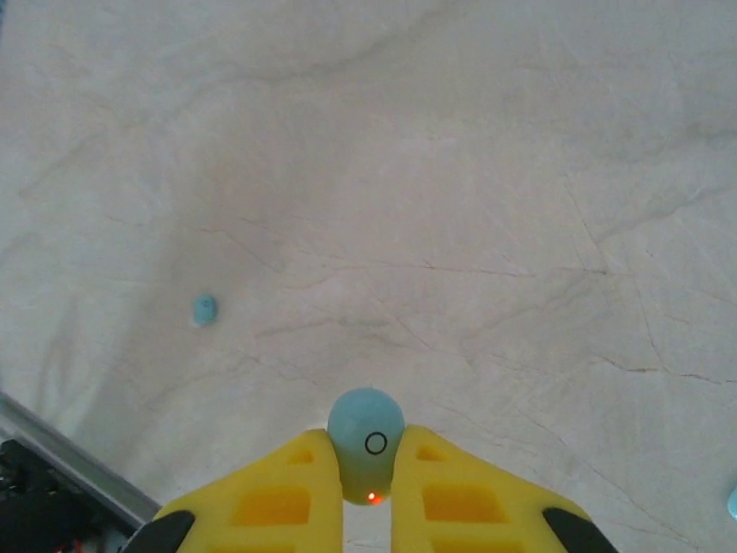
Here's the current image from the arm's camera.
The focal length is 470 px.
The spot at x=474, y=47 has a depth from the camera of 0.287m.
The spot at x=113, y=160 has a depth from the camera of 0.416m.
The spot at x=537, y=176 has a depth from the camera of 0.270m.
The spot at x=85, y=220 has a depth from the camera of 0.429m.
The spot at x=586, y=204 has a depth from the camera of 0.259m.
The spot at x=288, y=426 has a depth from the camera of 0.332m.
